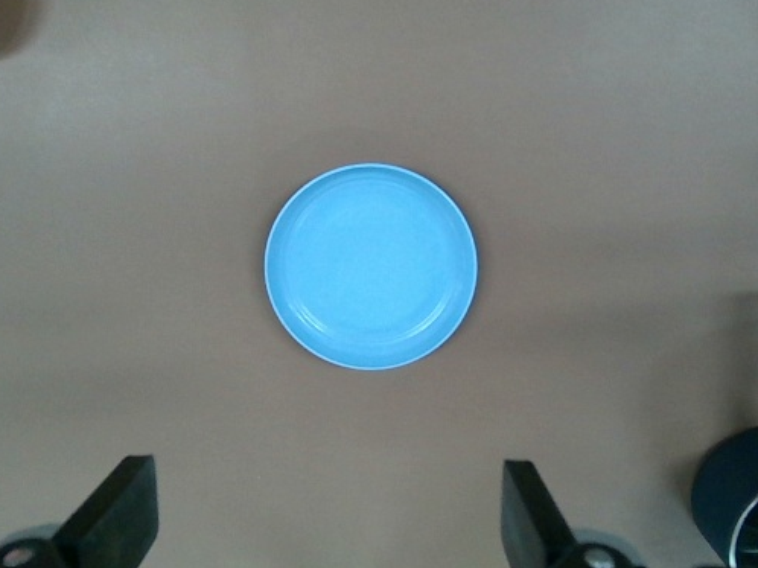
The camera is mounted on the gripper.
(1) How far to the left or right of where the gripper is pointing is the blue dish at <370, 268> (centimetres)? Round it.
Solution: 1 centimetre to the right
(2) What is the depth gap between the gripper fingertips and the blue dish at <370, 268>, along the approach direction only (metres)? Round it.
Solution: 0.41 metres
